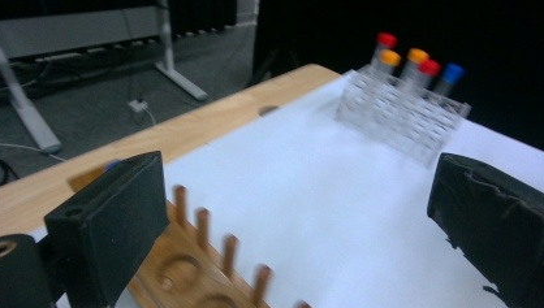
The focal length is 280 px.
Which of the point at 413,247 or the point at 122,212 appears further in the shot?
the point at 413,247

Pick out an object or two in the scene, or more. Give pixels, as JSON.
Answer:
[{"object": "clear rack", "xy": [401, 111]}]

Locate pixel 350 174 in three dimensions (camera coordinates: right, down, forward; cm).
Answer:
(10.0, 2.6, 35.8)

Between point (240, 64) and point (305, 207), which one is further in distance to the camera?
point (240, 64)

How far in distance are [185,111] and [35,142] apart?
0.650m

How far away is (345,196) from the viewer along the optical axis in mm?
329

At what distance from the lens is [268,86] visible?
1.810ft

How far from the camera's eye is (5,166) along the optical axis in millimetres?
1056

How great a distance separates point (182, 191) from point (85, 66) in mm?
1908

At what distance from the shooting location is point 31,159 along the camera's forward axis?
1.110m

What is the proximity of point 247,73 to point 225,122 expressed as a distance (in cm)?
158.1

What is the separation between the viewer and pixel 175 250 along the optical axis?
0.530ft

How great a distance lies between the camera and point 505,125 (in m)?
0.845

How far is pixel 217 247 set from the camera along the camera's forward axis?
0.259 metres

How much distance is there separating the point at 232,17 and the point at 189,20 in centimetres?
43.2

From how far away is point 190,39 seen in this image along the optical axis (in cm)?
226.2

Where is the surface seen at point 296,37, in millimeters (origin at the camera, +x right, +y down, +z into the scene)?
(126, -614, 1479)

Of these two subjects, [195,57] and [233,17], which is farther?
[233,17]
